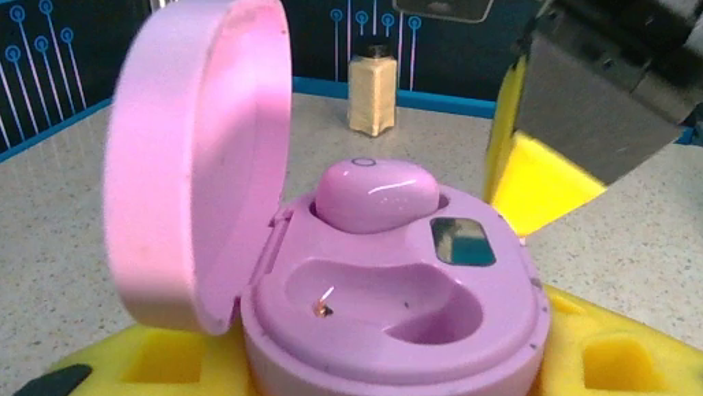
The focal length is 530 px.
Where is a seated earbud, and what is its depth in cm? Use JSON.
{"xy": [375, 193], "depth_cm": 8.4}
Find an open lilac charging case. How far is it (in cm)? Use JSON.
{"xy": [389, 340], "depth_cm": 5.5}
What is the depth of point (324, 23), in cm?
74.1
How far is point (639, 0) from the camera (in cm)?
16.8
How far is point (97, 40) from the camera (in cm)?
67.7
